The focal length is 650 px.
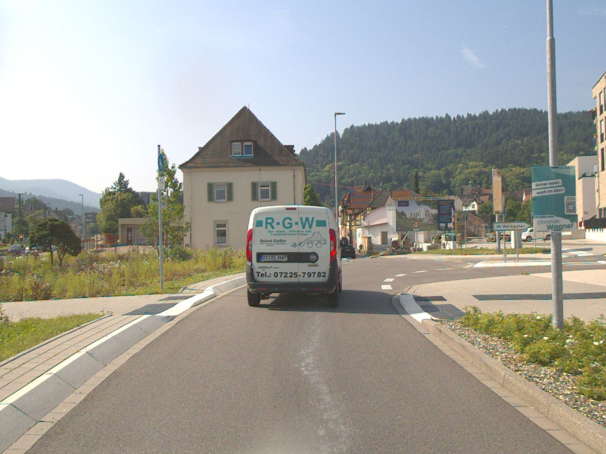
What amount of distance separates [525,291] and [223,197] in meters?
56.4

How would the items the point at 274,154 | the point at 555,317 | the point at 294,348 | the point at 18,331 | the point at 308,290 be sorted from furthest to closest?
the point at 274,154
the point at 308,290
the point at 555,317
the point at 18,331
the point at 294,348

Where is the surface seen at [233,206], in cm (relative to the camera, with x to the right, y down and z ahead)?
(-672, -184, 6225)

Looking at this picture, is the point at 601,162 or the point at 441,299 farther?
the point at 601,162

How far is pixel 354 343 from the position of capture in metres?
8.48

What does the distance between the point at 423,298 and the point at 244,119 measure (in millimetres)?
54365

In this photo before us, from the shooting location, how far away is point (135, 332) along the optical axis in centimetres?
863

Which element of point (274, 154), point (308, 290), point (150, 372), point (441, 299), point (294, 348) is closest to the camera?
point (150, 372)

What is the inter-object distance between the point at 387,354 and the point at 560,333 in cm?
211

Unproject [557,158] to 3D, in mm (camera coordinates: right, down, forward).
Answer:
(3375, -874, 8568)

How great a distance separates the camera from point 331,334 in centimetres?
919

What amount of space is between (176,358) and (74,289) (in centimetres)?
876

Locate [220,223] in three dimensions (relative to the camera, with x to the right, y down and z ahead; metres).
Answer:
(-8.34, -0.33, 65.30)

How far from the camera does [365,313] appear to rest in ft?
36.9

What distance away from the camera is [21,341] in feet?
26.8

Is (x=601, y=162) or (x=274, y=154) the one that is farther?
(x=601, y=162)

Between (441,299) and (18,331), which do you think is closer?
(18,331)

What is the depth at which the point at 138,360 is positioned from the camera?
7.27 metres

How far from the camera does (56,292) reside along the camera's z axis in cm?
1539

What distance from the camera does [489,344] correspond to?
780cm

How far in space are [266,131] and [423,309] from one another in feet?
178

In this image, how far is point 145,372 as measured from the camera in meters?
6.71

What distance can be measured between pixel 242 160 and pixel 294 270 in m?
51.6
